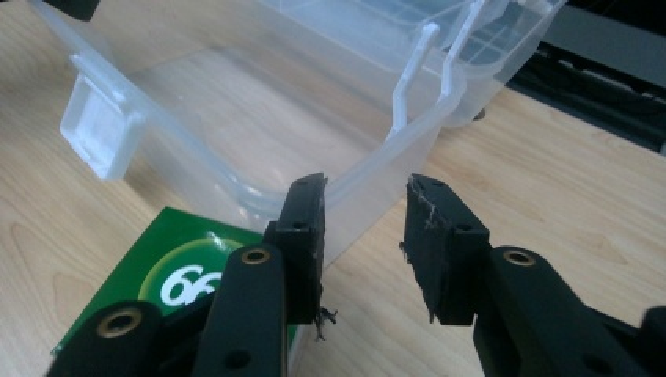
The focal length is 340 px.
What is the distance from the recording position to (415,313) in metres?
0.228

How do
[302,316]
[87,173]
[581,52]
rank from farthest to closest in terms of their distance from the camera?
[581,52] → [87,173] → [302,316]

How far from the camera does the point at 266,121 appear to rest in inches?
13.36

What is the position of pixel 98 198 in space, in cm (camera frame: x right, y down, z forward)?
(-18.1, 0.7, 26.2)

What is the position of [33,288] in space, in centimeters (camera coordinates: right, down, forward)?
(-18.8, 6.3, 21.4)

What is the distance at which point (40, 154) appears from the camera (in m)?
0.284

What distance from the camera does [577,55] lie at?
134.4 centimetres

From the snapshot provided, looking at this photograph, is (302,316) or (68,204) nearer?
(302,316)

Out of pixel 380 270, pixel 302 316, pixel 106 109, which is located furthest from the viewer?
pixel 380 270

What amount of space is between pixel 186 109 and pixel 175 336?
0.319 metres

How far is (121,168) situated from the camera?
0.208 metres

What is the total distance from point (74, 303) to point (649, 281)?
1.345ft

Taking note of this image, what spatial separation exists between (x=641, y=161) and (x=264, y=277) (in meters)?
0.456

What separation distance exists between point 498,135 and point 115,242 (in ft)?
1.201

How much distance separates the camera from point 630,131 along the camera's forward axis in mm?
1426

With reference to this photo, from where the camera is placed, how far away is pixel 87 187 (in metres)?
0.267

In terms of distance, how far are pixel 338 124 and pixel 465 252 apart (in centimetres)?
28.3

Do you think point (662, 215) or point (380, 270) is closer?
point (380, 270)

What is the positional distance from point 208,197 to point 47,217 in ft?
0.403

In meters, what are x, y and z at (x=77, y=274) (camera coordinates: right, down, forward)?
(-0.167, 0.056, 0.222)

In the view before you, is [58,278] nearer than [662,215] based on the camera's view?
Yes

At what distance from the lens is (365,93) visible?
388 mm

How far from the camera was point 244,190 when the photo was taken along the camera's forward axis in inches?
6.19
